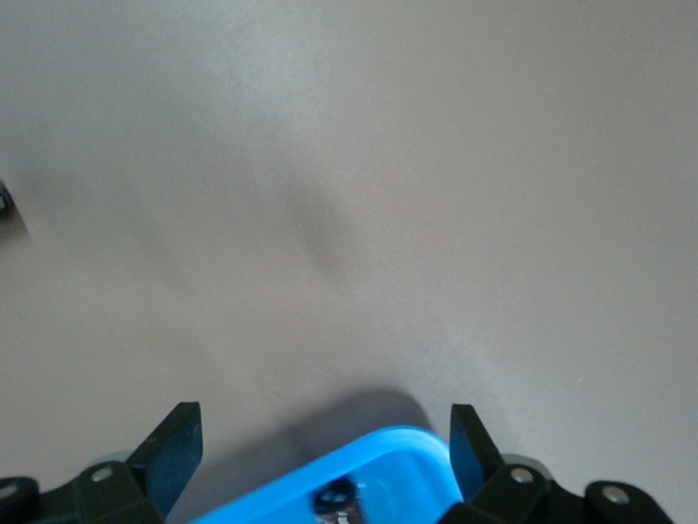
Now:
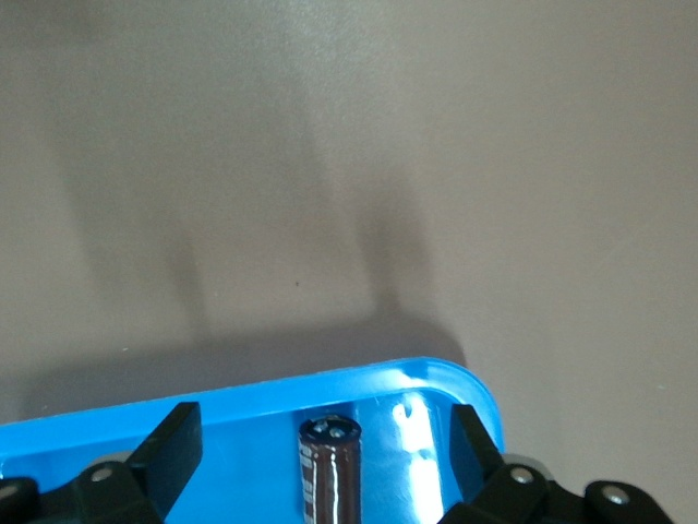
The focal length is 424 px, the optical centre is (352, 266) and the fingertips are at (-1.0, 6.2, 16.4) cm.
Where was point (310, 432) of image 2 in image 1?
[320, 504]
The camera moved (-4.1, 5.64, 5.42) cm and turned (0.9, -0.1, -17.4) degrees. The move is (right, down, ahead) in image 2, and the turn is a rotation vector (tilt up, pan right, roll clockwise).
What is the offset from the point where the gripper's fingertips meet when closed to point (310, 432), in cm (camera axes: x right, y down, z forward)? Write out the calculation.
In image 1: (320, 504)
Lens distortion: small
Without the rotation = (320, 504) rotated by (-0.9, 0.1, 17.4) degrees = (249, 492)
Parallax in x = 249 - 310 = -61 px
Pixels from centre = 249 - 352 = -103 px
Depth = (focal length · move right - pixels from centre · move ahead) / parallax = (424 · (-4.1) - (-103) · 5.42) / (-61) = (-1738.4 - (-558.26)) / (-61) = -1180.14 / (-61) = 19.3 cm
Right of the camera = (x - centre x) · depth / focal length = (310 - 352) · 19.3 / 424 = -1.9 cm
Down from the camera = (y - centre y) · depth / focal length = (432 - 266) · 19.3 / 424 = 7.6 cm
From the fingertips = (right, down, depth) - fingertips = (-1.9, 7.6, 19.3) - (-1.0, 6.2, 16.4) = (-0.9, 1.4, 2.9) cm
Between the fingers? no
